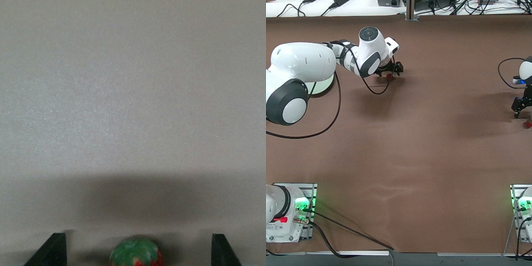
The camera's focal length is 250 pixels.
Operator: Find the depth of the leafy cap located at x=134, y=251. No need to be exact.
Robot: about 14 centimeters
